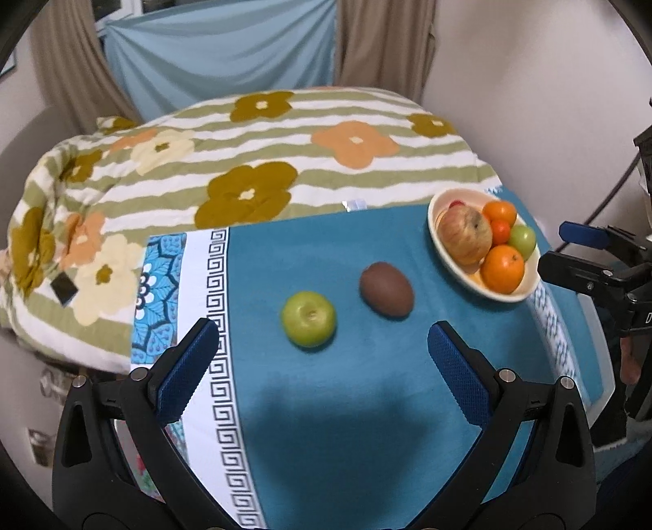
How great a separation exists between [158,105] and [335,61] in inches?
41.41

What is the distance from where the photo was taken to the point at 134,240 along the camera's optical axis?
20.99 inches

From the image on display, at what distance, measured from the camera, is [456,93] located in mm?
948

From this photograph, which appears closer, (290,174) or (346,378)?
(346,378)

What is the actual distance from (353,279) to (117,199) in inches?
32.30

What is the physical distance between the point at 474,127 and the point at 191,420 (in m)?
1.35

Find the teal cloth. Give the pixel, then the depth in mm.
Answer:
(346, 408), 205 mm

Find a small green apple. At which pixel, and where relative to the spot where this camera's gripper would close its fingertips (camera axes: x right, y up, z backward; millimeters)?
(309, 318), offset (-13, -25, -84)

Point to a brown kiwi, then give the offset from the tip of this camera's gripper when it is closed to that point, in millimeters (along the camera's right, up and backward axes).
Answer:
(386,295), offset (63, -11, -112)

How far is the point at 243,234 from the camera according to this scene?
322 millimetres

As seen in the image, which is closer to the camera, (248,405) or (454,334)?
(454,334)

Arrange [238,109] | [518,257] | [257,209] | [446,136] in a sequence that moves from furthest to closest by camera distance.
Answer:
1. [238,109]
2. [446,136]
3. [257,209]
4. [518,257]

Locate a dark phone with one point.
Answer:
(64, 288)

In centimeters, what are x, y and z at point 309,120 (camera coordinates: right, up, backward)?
(-5.1, 48.0, -84.9)

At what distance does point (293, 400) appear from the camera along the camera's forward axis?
20.7 cm

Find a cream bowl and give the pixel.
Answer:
(453, 267)

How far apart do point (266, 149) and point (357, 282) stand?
612 mm

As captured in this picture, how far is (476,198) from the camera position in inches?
13.84

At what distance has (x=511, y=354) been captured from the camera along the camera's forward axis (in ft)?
0.75

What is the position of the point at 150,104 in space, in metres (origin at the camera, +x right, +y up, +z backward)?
(-1.014, 0.849, -1.019)

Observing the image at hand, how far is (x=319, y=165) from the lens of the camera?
2.286 feet

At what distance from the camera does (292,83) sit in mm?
1240
